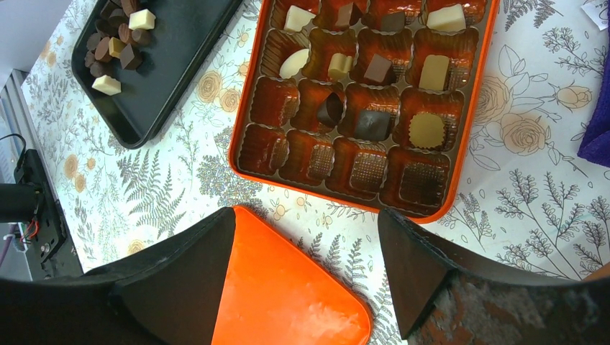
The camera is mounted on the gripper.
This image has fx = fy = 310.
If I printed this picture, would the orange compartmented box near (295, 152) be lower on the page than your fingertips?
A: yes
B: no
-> B: no
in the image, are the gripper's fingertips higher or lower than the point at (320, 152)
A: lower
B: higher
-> A: lower
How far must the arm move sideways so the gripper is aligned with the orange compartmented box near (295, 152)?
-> left by 0.4 inches
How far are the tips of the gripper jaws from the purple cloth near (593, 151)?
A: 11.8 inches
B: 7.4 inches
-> B: 7.4 inches
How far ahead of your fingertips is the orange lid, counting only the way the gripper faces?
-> 0.5 inches
